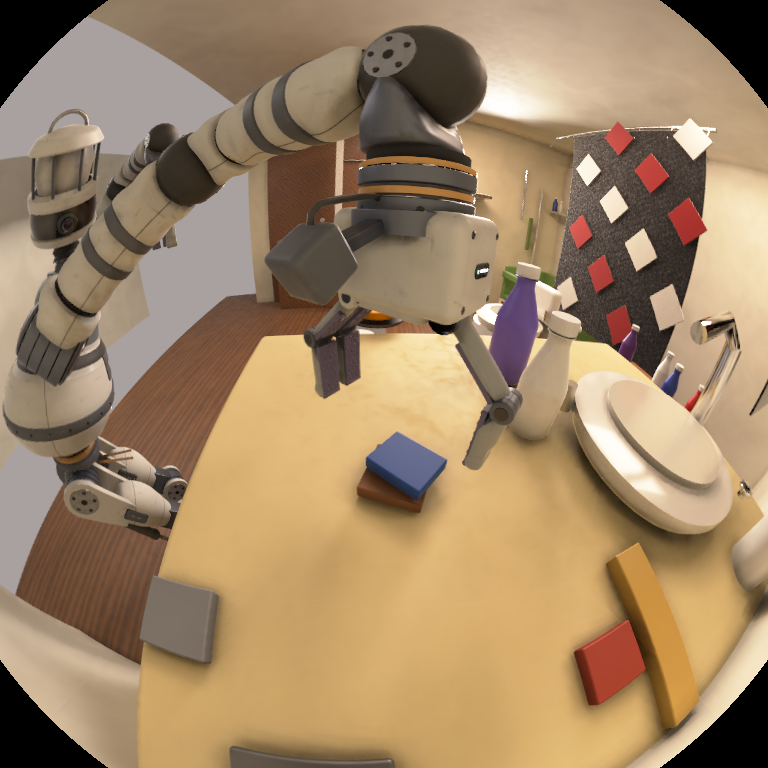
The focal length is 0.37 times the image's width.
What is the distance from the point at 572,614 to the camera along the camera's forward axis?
139mm

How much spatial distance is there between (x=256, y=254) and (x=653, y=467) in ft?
12.263

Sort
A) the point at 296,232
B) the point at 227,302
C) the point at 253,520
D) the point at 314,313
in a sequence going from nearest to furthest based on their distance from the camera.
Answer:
1. the point at 296,232
2. the point at 253,520
3. the point at 314,313
4. the point at 227,302

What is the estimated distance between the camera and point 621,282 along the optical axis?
140.5 centimetres

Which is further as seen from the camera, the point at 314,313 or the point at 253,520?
the point at 314,313

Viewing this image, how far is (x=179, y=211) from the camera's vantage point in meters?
0.215

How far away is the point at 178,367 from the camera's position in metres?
1.996

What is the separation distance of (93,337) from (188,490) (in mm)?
418

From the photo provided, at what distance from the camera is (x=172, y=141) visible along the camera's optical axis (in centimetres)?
27.9

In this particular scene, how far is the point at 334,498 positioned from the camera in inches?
9.54

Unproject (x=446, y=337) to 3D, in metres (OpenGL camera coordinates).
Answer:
(0.121, 0.090, -0.540)

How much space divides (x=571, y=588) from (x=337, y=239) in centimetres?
29.1

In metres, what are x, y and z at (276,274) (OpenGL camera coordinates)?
(-0.041, 0.042, -0.098)

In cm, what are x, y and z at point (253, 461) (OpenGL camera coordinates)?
(-13.6, -8.1, -26.9)

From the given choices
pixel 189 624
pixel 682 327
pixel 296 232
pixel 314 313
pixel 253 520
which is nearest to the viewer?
pixel 296 232

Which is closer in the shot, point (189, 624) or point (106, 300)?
point (189, 624)

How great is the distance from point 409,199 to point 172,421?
6.419 feet

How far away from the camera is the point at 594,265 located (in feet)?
5.315

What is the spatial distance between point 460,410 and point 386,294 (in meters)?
0.249

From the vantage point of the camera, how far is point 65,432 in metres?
0.255

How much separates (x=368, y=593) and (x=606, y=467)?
0.264 meters

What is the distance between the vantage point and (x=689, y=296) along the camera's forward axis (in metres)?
1.392

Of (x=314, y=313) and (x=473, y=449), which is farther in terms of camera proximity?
(x=314, y=313)
